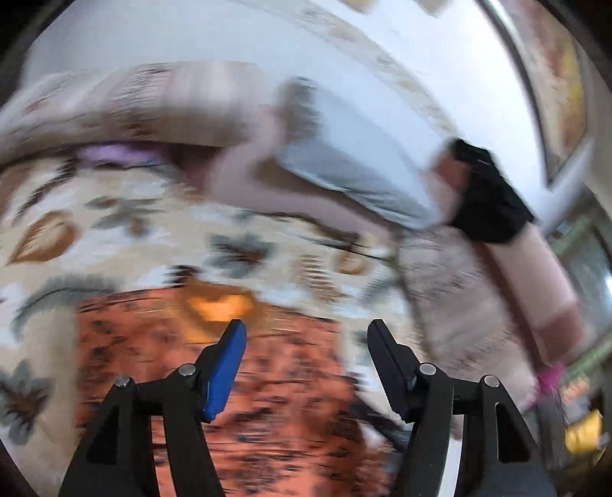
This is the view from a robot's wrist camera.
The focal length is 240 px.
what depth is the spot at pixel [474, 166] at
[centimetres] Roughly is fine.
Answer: 75 centimetres from the camera.
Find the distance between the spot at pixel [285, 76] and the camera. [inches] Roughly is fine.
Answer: 22 inches, roughly.
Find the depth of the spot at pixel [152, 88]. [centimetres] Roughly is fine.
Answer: Its depth is about 24 centimetres.
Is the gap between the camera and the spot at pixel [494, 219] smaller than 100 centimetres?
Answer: yes
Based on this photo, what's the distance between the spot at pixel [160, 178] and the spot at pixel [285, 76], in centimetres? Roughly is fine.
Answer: Close to 49 centimetres.
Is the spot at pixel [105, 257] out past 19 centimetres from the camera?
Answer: yes
